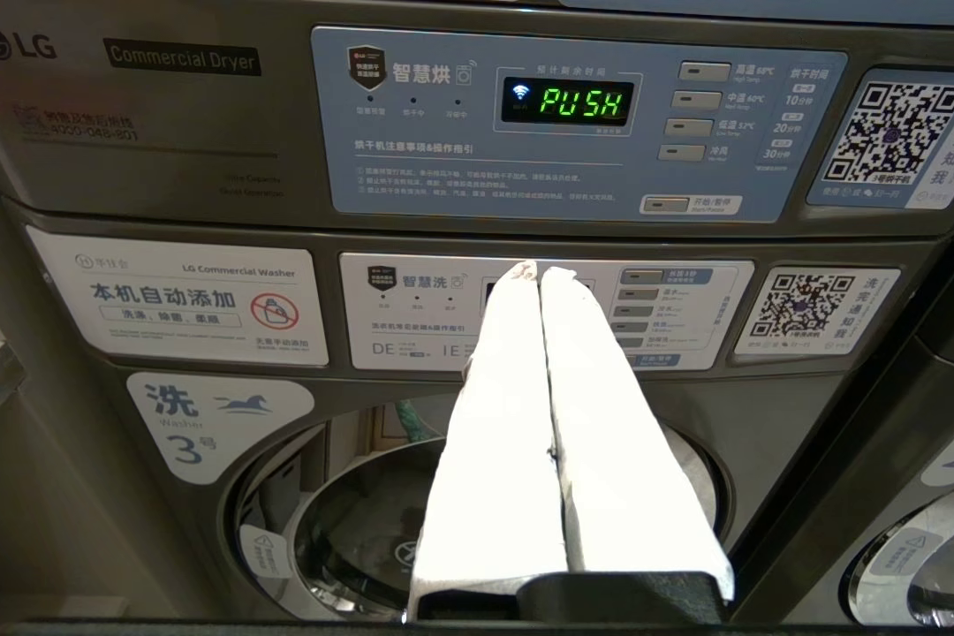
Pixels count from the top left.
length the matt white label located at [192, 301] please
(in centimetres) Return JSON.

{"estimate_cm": 19}

